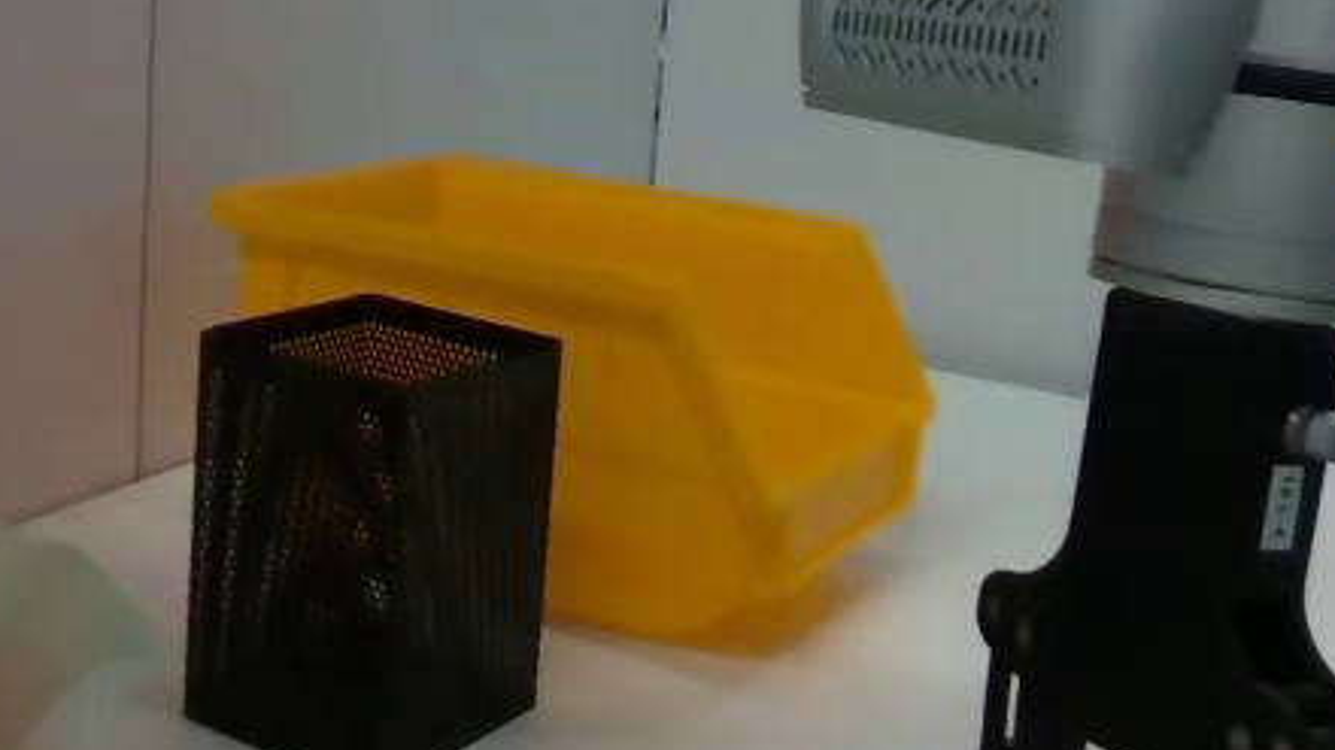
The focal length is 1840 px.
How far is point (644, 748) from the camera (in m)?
0.514
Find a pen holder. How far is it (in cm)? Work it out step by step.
Position in the image: (374, 429)
Opposite edges: (196, 534), (544, 555)
Size in the image = √((544 − 196)² + (555 − 534)²) = 349 px
Physical size ≈ 9.6 cm
Depth = focal length × physical size / size in the image = 1840 × 9.6 / 349 = 50.6 cm
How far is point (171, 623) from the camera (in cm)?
57.5
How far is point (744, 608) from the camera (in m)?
0.560
